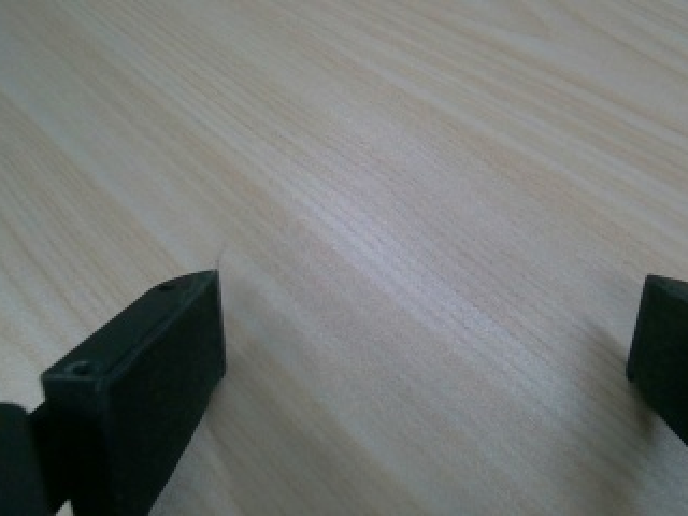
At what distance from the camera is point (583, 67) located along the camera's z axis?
0.456 feet

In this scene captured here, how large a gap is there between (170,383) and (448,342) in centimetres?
5.9

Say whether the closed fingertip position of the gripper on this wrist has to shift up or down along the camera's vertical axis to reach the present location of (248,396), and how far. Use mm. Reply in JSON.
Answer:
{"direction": "down", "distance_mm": 23}

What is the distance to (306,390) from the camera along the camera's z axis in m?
0.099

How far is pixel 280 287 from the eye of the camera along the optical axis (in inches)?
4.37

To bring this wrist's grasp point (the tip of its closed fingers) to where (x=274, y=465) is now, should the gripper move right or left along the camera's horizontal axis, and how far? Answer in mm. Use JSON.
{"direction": "left", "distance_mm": 31}

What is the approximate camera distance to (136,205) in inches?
4.93

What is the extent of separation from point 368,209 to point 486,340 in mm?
44

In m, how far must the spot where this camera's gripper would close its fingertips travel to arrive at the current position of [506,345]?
0.025

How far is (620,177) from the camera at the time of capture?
0.391 feet

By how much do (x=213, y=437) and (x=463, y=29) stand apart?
140 mm

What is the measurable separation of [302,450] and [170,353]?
40 mm

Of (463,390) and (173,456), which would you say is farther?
(463,390)

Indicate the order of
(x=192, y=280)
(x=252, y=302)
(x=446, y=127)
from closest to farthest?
(x=192, y=280) < (x=252, y=302) < (x=446, y=127)

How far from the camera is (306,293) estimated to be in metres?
0.110

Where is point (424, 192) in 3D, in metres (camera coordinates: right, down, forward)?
(0.021, -0.017, 0.121)

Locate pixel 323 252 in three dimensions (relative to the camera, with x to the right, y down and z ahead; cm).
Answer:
(-0.5, -0.1, 11.5)

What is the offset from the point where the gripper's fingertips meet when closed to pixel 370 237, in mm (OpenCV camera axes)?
(-11, -11, 4)

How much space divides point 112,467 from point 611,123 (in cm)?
14.1

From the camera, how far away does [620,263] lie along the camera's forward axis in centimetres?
10.8

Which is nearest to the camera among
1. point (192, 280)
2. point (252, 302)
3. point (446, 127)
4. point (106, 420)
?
point (106, 420)

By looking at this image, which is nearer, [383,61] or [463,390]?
[463,390]

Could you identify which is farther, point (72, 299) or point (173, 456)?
point (72, 299)

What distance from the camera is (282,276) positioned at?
0.112 metres

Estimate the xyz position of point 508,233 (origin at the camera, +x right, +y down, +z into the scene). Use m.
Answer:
(0.041, -0.006, 0.113)

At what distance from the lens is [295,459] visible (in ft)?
0.306

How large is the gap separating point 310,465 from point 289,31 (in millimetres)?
132
